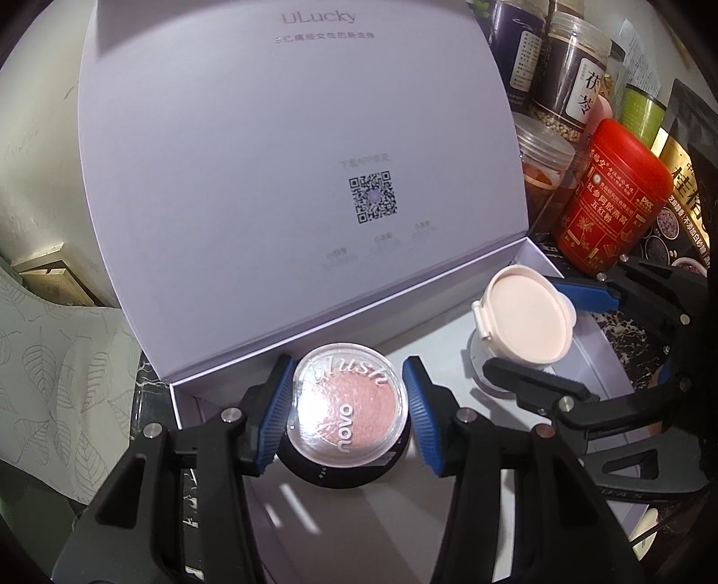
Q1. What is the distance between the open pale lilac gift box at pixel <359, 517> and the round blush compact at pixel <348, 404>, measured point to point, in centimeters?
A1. 7 centimeters

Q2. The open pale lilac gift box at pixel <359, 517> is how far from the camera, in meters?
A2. 0.11 meters

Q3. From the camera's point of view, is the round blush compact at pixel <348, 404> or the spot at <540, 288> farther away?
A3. The spot at <540, 288>

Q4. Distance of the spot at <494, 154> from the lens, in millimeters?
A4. 124 millimeters

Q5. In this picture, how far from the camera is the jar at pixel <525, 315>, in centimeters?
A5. 12 centimeters

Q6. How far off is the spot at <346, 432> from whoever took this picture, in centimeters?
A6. 10 centimeters

